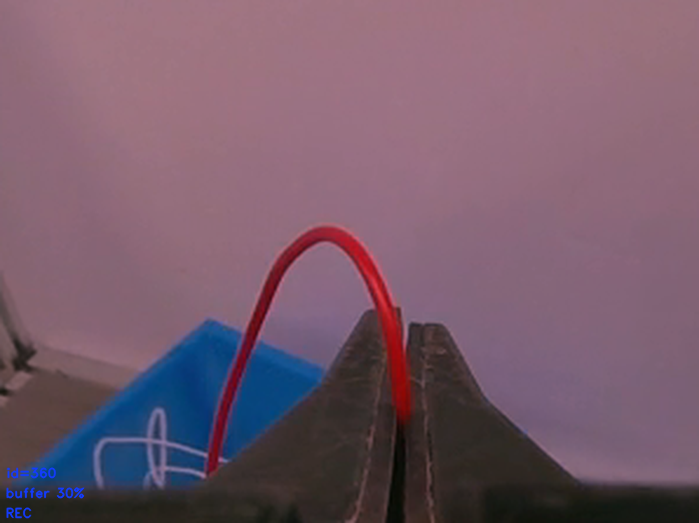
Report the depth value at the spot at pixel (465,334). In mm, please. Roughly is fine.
I'd estimate 612 millimeters.
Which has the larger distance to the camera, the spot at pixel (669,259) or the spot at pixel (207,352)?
That's the spot at pixel (207,352).
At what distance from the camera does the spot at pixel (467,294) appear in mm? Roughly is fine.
About 589 millimeters from the camera.
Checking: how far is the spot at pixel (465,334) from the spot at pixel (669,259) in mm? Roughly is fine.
Roughly 154 millimeters.
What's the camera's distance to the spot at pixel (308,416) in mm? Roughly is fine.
About 102 millimeters from the camera.
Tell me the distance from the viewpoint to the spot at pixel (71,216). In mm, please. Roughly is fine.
About 719 millimeters.
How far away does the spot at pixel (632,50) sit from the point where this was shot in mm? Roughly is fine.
Estimated at 447 millimeters.
